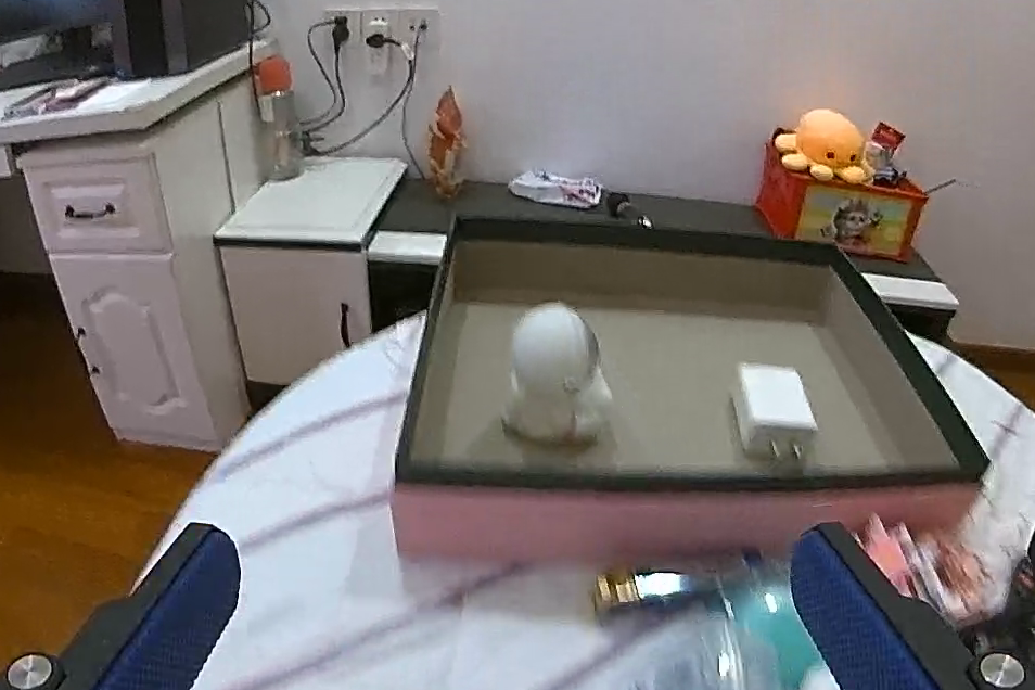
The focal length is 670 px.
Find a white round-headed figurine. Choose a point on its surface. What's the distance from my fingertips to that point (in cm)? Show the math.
Where the fingertips would meet: pixel (507, 509), depth: about 13.1 cm
White round-headed figurine: pixel (558, 401), depth: about 32.6 cm
Forward = object depth - fingertip depth = 32.6 - 13.1 = 19.5 cm
Right of the fingertips: about 2.5 cm
Down from the fingertips: about -0.2 cm
Distance = sqrt(forward^2 + right^2 + down^2) = sqrt(19.5^2 + 2.5^2 + (-0.2)^2) = 19.7 cm
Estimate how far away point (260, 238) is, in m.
1.172
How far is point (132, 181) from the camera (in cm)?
94.6
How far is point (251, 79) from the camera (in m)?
1.245
